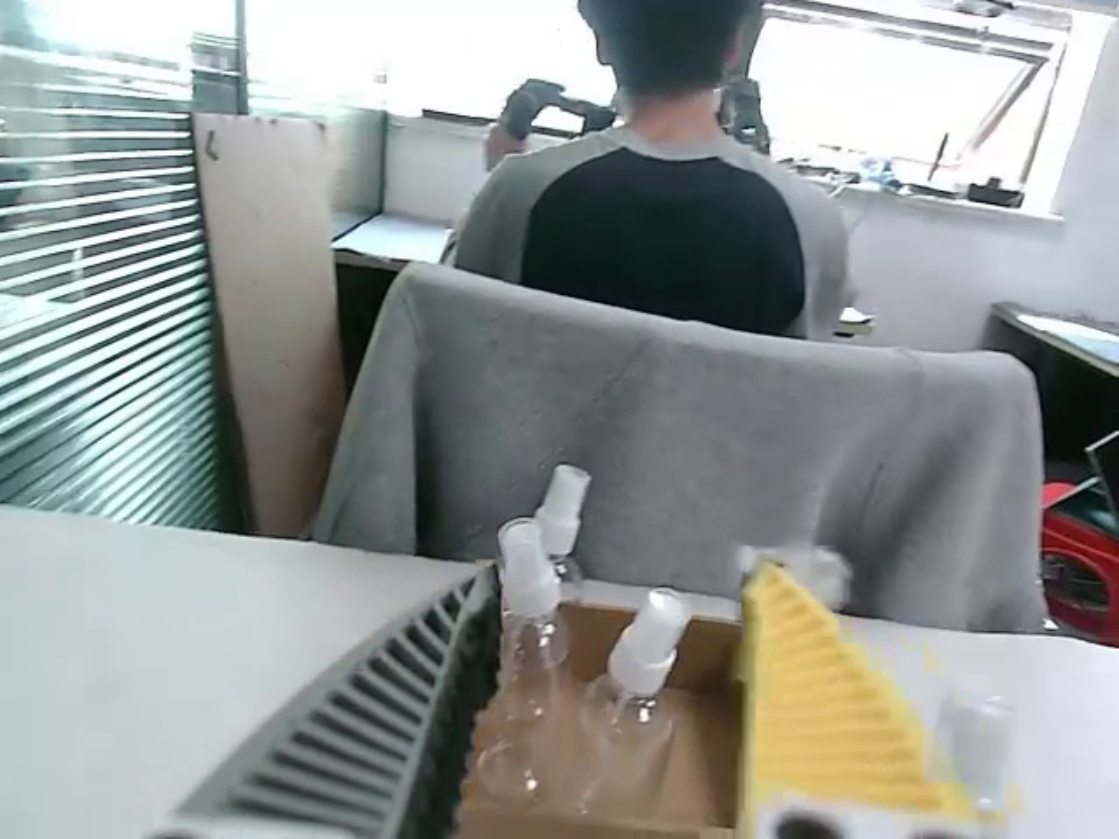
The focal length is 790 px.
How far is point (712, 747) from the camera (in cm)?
43.2
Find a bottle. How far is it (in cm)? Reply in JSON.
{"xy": [626, 721], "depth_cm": 32.0}
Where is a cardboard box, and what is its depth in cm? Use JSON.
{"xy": [693, 804], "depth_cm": 39.4}
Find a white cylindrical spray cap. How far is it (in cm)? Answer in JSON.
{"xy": [530, 584], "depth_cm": 34.2}
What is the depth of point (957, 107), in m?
2.18
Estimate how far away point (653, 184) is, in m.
0.87
